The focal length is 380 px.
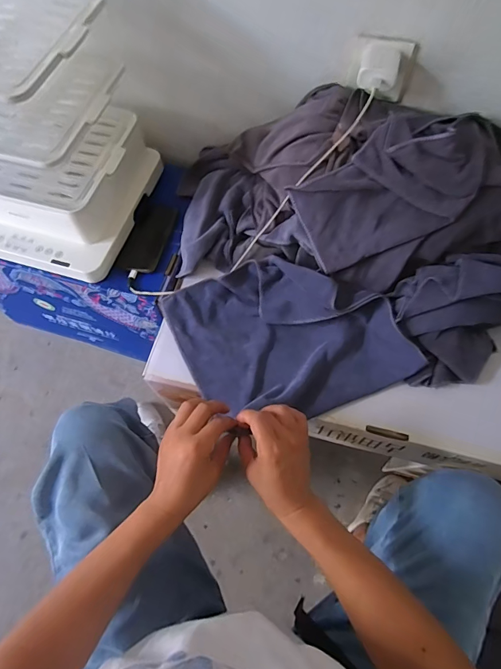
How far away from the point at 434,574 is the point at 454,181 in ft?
1.61

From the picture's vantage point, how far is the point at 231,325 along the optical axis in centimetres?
63.3

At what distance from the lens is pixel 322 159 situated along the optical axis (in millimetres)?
568

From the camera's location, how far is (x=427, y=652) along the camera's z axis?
0.32 meters

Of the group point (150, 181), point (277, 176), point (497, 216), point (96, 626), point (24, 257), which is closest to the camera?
point (96, 626)

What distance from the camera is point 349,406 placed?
575mm

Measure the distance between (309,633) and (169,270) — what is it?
59.5cm

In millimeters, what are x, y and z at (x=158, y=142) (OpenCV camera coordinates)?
(-184, -386, 772)

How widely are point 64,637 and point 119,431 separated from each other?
8.43 inches

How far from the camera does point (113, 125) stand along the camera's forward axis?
667mm

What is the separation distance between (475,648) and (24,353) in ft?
3.61

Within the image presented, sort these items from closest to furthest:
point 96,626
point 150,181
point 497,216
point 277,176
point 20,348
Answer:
point 96,626 → point 497,216 → point 277,176 → point 150,181 → point 20,348

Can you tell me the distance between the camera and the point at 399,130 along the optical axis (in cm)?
54.7

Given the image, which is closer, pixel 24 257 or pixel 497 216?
pixel 497 216

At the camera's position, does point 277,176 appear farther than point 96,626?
Yes

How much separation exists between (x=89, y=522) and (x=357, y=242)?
0.53 m

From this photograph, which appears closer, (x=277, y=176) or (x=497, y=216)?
(x=497, y=216)

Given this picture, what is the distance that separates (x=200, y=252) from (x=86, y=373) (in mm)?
532

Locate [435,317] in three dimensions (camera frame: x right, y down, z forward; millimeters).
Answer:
(273, -26, 568)

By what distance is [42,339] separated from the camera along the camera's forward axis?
1.06 meters

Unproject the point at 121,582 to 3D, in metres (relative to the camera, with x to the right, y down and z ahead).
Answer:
(-0.129, 0.248, 0.384)

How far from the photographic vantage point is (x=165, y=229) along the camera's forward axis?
81.1 centimetres

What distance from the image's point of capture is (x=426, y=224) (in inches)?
21.53
